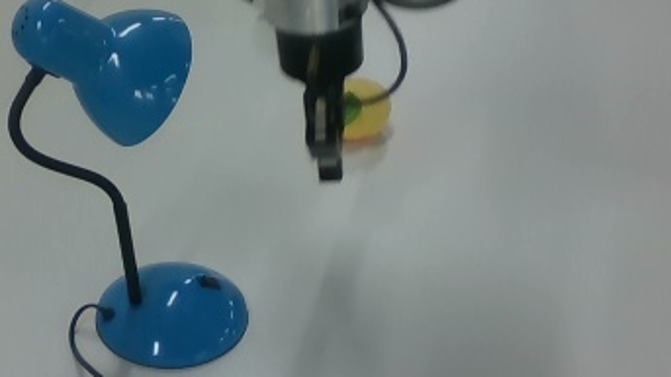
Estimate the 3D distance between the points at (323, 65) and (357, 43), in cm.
3.4
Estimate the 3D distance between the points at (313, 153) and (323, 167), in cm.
4.8
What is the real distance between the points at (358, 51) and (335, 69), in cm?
2.7
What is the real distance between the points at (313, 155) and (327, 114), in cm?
4.7
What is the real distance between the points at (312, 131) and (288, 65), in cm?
6.1
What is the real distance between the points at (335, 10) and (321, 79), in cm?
6.8
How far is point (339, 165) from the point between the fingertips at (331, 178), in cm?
2.3
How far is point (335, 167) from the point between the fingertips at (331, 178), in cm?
2.8
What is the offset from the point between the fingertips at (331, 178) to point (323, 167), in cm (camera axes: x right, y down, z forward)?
-1.0, -1.0, -2.4
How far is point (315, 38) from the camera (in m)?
1.019
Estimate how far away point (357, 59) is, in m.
1.018
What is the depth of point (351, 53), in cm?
101.0
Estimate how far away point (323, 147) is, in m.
1.039
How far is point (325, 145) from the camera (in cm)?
103.4
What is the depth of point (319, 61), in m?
1.005
